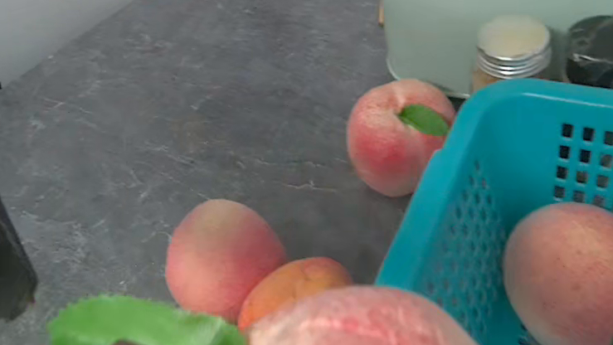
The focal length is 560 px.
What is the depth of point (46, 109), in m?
0.601
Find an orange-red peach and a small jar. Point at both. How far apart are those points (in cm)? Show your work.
Orange-red peach: pixel (389, 147), depth ≈ 36.7 cm
Small jar: pixel (516, 40), depth ≈ 32.7 cm
Offset across the image ≈ 9.2 cm
Depth offset = 36.7 − 32.7 = 4.0 cm
Distance = √(offset across the image² + depth offset²) = √(9.2² + 4.0²) = 10.0 cm
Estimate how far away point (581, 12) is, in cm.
35.6
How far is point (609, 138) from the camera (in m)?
0.304
